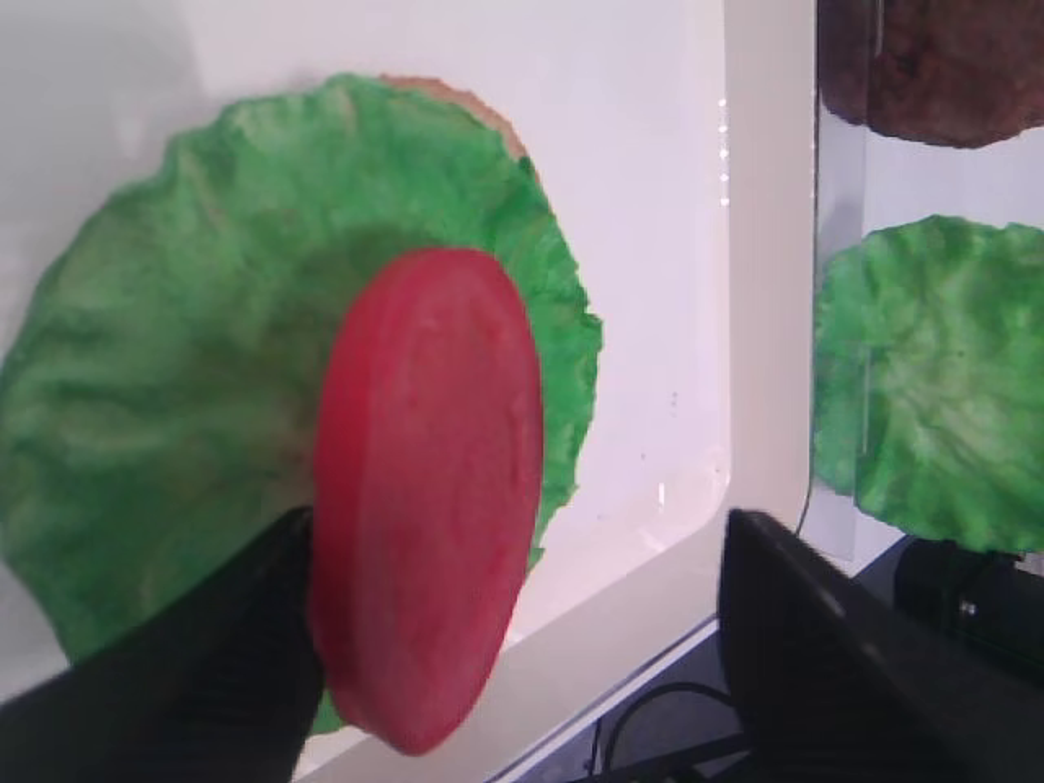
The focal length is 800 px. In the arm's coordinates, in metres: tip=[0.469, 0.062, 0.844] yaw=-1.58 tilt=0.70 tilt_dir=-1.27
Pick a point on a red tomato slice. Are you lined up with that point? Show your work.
Red tomato slice: pixel (428, 491)
Going straight down, the gripper lands at: (484, 517)
Gap right in the image ≈ -0.014 m
Gap up in the image ≈ 0.010 m
Image right, in the arm's axes = (cos(yaw), sin(yaw)) = (cos(-1.58), sin(-1.58)) = (-0.009, -1.000)
Image up, in the arm's axes = (-sin(yaw), cos(yaw)) = (1.000, -0.009)
Move = gap right × image right + gap up × image up = -0.014 × (-0.009, -1.000) + 0.010 × (1.000, -0.009) = (0.010, 0.014) m
New position = tip + move = (0.469, 0.062) + (0.010, 0.014) = (0.479, 0.076) m
Distance to move = √(0.010² + 0.014²) = 0.017 m
Lined up (within 0.02 m)? 0.017 < 0.02, so yes
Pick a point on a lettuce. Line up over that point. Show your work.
Lettuce: pixel (162, 424)
Going straight down, the gripper lands at: (484, 517)
Gap right in the image ≈ -0.039 m
Gap up in the image ≈ 0.016 m
Image right, in the arm's axes = (cos(yaw), sin(yaw)) = (cos(-1.58), sin(-1.58)) = (-0.009, -1.000)
Image up, in the arm's axes = (-sin(yaw), cos(yaw)) = (1.000, -0.009)
Move = gap right × image right + gap up × image up = -0.039 × (-0.009, -1.000) + 0.016 × (1.000, -0.009) = (0.016, 0.039) m
New position = tip + move = (0.469, 0.062) + (0.016, 0.039) = (0.485, 0.101) m
Distance to move = √(0.016² + 0.039²) = 0.042 m
Lined up before moving (within 0.02 m)? 0.042 ≥ 0.02, so no
